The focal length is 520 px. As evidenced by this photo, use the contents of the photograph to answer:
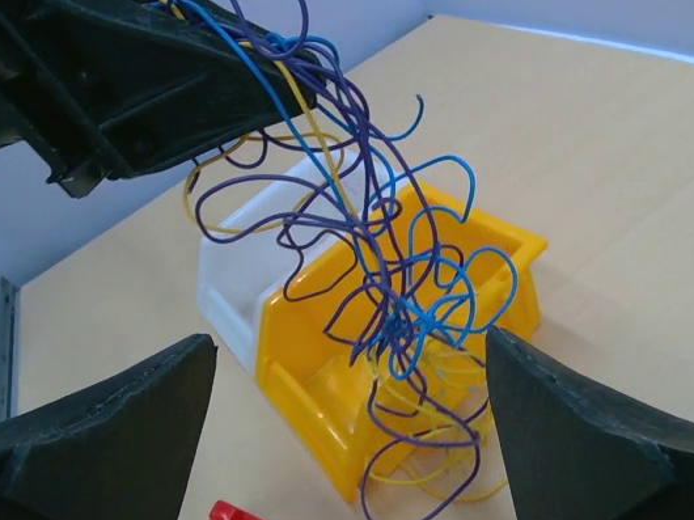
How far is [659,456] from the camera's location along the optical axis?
0.06m

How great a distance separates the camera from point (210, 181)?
67.8 cm

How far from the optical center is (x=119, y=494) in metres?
0.09

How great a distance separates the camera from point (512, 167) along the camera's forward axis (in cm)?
46.2

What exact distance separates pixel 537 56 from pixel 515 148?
0.17 m

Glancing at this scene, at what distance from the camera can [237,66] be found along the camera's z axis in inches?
6.90

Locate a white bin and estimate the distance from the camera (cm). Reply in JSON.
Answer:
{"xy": [227, 286], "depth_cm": 47.0}

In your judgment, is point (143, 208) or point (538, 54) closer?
point (538, 54)

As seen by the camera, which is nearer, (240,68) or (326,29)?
(240,68)

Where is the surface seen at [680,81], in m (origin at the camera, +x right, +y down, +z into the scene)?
(0.299, -0.160, 0.453)

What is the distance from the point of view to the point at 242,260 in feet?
1.60

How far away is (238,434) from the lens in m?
0.37

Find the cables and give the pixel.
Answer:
(390,258)

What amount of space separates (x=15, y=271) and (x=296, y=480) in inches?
23.39

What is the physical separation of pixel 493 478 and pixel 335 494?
0.10 meters

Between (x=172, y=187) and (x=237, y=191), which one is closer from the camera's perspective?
(x=237, y=191)

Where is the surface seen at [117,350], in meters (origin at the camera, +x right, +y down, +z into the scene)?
(-0.220, 0.087, 0.500)

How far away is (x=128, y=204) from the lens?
0.75m

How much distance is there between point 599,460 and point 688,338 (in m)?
0.27
